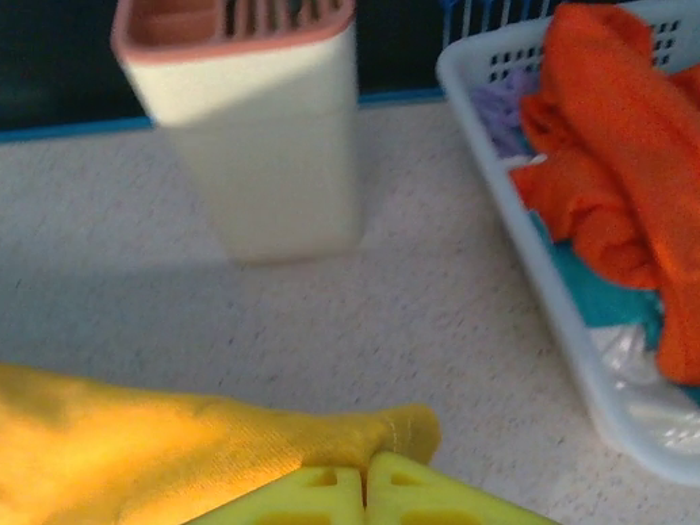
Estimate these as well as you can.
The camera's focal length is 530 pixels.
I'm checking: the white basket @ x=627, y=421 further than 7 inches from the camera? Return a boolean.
True
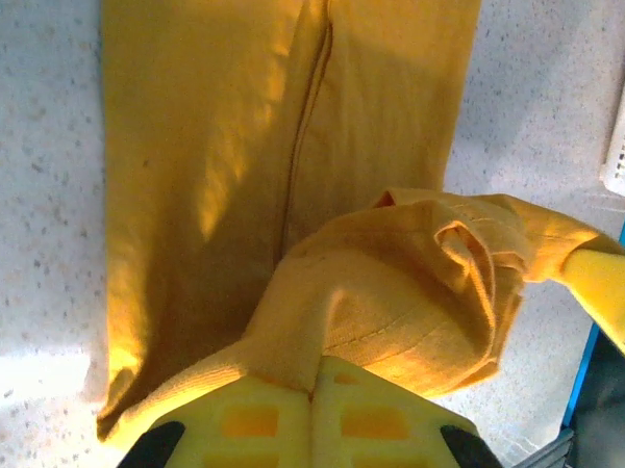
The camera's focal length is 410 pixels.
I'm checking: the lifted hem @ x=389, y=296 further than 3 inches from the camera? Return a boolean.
True
